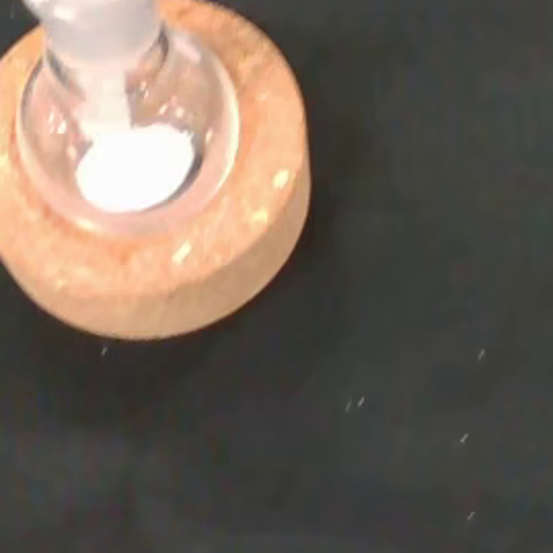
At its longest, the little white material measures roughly twenty-six millimetres.
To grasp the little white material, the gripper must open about seventeen millimetres.
